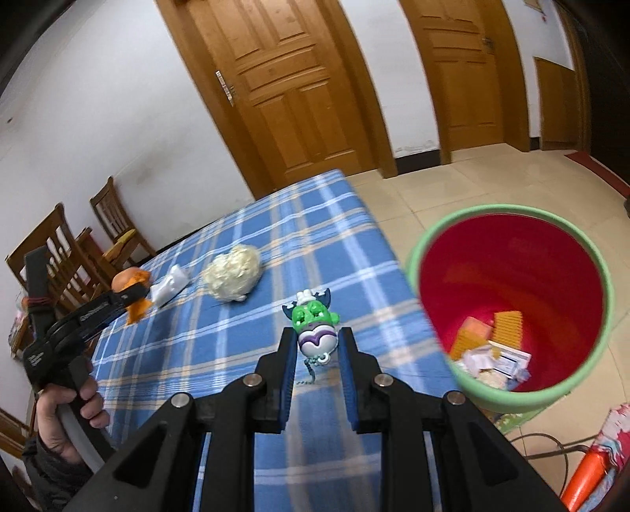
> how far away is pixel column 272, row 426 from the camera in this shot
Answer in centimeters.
6.6 centimeters
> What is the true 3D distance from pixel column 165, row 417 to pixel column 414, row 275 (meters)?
0.226 meters
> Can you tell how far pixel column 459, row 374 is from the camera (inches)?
6.0 inches
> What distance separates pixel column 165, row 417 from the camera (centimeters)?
5.4 centimeters
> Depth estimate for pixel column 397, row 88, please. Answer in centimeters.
107.4 centimeters
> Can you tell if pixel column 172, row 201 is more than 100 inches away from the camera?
Nope
